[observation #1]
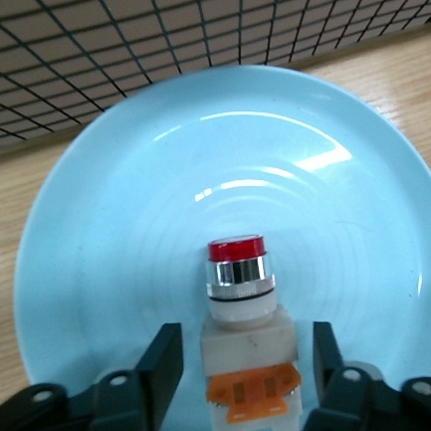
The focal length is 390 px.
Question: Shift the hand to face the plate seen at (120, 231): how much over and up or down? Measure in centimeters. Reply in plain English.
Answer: Move the gripper 6.6 cm left and 4.2 cm up.

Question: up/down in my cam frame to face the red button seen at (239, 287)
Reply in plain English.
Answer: In the picture, up.

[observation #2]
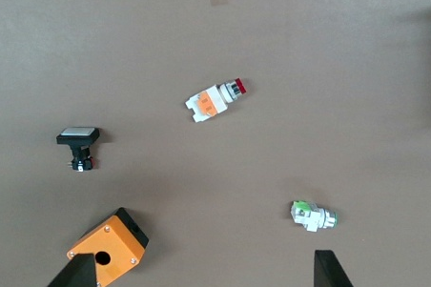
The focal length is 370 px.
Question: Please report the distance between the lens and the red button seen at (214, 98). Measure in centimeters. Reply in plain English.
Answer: Somewhere near 50.4 cm.

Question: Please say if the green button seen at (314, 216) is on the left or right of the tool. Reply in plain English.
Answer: It's right for the green button seen at (314, 216).

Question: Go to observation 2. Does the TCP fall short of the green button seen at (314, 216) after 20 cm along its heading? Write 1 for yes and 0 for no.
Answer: 1

